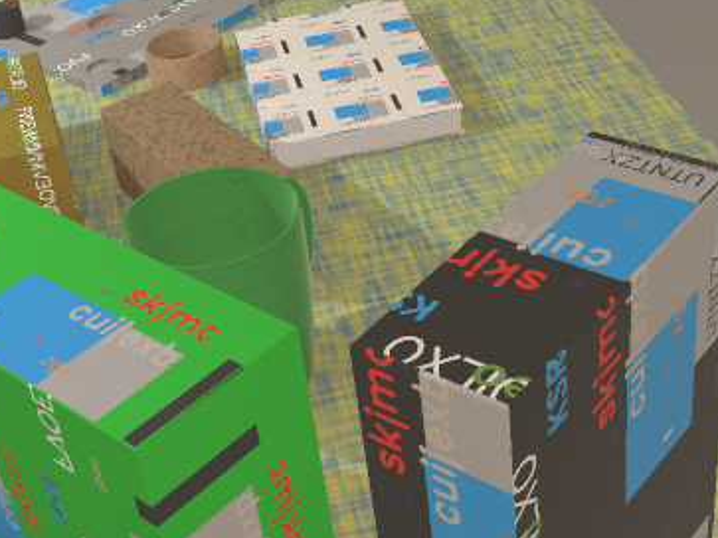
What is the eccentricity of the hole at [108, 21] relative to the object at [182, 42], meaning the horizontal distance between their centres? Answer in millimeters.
111
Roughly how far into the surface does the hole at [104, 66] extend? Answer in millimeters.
3
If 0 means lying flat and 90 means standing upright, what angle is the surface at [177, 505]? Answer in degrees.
90
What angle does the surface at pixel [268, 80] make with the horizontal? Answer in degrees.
0
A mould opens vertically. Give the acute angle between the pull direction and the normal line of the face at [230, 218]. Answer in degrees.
89
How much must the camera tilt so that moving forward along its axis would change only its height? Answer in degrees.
55
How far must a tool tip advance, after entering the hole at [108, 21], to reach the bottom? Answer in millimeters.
4
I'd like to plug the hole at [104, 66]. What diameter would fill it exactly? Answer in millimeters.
27
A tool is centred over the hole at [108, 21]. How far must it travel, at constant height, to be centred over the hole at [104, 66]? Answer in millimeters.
78
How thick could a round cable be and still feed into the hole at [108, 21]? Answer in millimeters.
33
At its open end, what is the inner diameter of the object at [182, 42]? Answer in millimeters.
50
